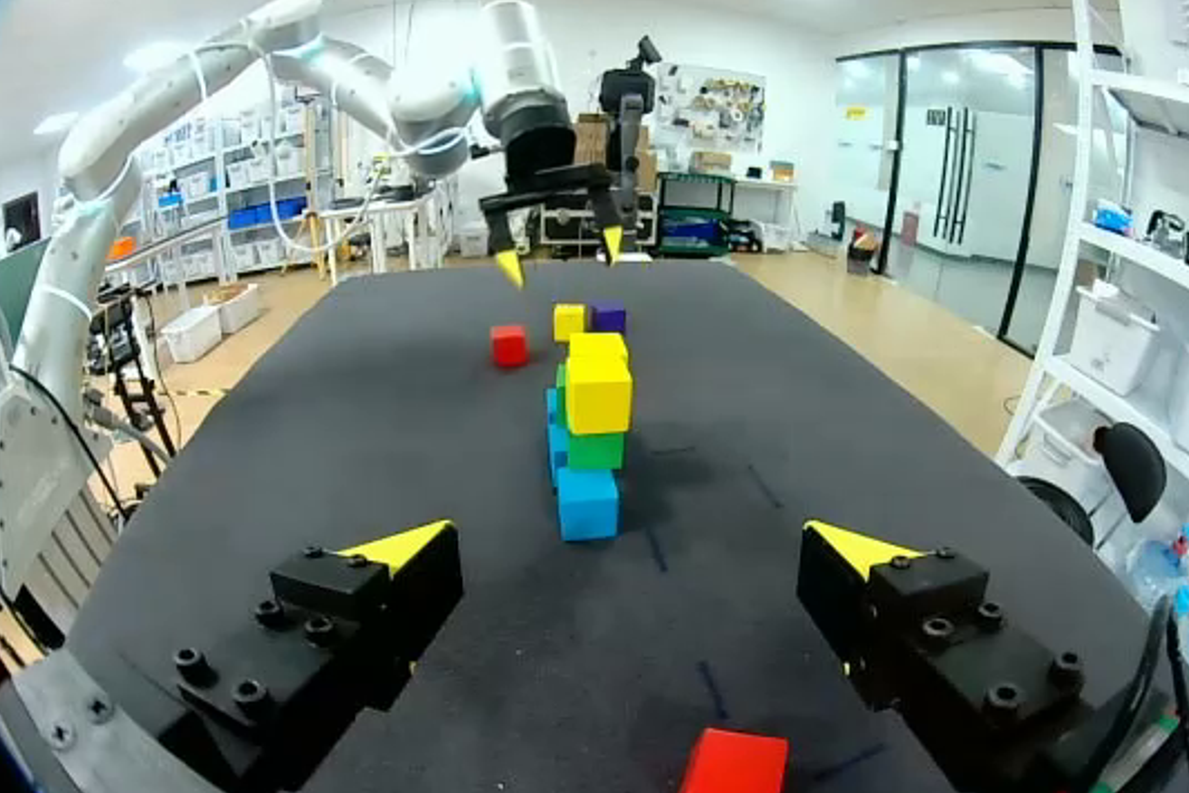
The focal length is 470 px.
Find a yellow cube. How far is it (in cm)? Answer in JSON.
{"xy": [600, 380], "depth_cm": 22.6}
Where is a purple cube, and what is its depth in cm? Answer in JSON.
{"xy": [604, 318], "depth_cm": 49.5}
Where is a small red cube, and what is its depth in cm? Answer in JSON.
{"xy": [510, 340], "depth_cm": 42.1}
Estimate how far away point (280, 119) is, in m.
2.908
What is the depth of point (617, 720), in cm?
15.0
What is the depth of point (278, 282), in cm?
321.4
